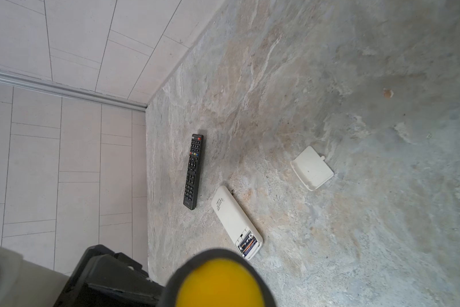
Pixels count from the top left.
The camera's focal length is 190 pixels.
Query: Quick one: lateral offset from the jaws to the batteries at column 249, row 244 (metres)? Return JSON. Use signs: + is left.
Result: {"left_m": -0.070}
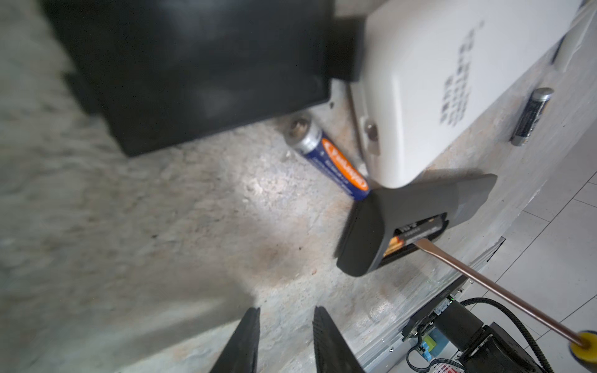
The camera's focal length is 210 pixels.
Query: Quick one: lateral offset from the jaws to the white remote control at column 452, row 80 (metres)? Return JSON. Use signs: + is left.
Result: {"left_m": -0.049}
